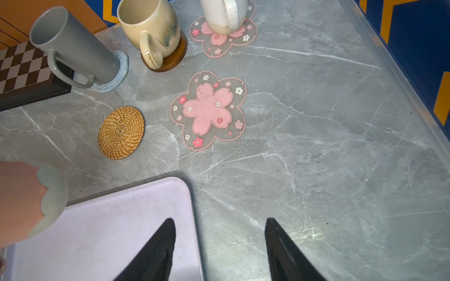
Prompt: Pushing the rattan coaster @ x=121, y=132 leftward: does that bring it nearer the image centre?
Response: No.

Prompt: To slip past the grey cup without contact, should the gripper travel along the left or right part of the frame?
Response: Right.

